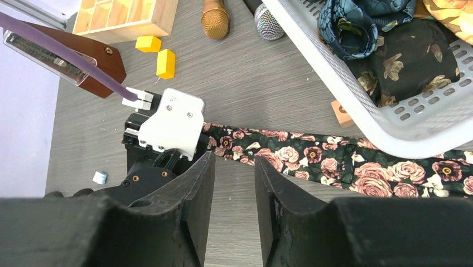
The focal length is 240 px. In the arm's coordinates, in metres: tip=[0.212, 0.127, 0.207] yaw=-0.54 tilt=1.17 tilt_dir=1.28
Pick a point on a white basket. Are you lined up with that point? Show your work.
White basket: pixel (418, 128)
Spot straight below the gripper: (312, 176)
Error right in the image ≈ 0.119 m
Error up in the image ≈ 0.048 m
Image right, in the arm's axes = (cos(yaw), sin(yaw)) = (cos(-0.54), sin(-0.54)) = (0.858, -0.514)
Image up, in the arm's axes = (-sin(yaw), cos(yaw)) = (0.514, 0.858)
Move = error right * image right + error up * image up = 0.119 * (0.858, -0.514) + 0.048 * (0.514, 0.858) = (0.127, -0.020) m
Goal = tip + move = (0.212, 0.127) + (0.127, -0.020) = (0.339, 0.107) m
Length of the move = sqrt(0.127^2 + (-0.020)^2) = 0.129 m
Lined up (within 0.02 m)? 0.129 >= 0.02, so no
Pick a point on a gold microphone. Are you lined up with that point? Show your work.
Gold microphone: pixel (216, 18)
Spot straight below the gripper: (312, 176)
Error right in the image ≈ -0.129 m
Error up in the image ≈ 0.257 m
Image right, in the arm's axes = (cos(yaw), sin(yaw)) = (cos(-0.54), sin(-0.54)) = (0.858, -0.514)
Image up, in the arm's axes = (-sin(yaw), cos(yaw)) = (0.514, 0.858)
Move = error right * image right + error up * image up = -0.129 * (0.858, -0.514) + 0.257 * (0.514, 0.858) = (0.021, 0.287) m
Goal = tip + move = (0.212, 0.127) + (0.021, 0.287) = (0.233, 0.414) m
Length of the move = sqrt(0.021^2 + 0.287^2) = 0.288 m
Lined up (within 0.02 m)? 0.288 >= 0.02, so no
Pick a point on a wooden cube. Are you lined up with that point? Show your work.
Wooden cube: pixel (166, 57)
Spot straight below the gripper: (312, 176)
Error right in the image ≈ -0.255 m
Error up in the image ≈ 0.231 m
Image right, in the arm's axes = (cos(yaw), sin(yaw)) = (cos(-0.54), sin(-0.54)) = (0.858, -0.514)
Image up, in the arm's axes = (-sin(yaw), cos(yaw)) = (0.514, 0.858)
Move = error right * image right + error up * image up = -0.255 * (0.858, -0.514) + 0.231 * (0.514, 0.858) = (-0.100, 0.329) m
Goal = tip + move = (0.212, 0.127) + (-0.100, 0.329) = (0.112, 0.456) m
Length of the move = sqrt((-0.100)^2 + 0.329^2) = 0.344 m
Lined up (within 0.02 m)? 0.344 >= 0.02, so no
